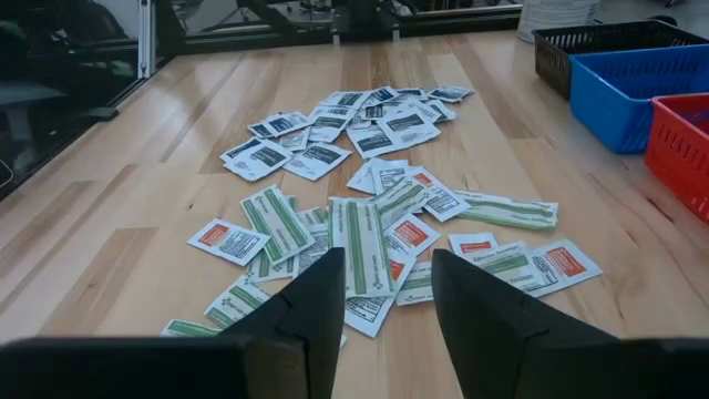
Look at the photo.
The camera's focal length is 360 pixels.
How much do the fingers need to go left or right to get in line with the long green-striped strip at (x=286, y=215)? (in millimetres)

67 mm left

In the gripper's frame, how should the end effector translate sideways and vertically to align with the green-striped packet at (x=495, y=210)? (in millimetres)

99 mm right; 50 mm down

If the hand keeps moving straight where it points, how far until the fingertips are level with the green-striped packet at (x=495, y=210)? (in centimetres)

Roughly 16.5 cm

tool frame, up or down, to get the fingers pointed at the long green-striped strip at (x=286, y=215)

Down

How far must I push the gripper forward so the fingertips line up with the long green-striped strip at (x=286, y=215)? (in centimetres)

Roughly 17.4 cm

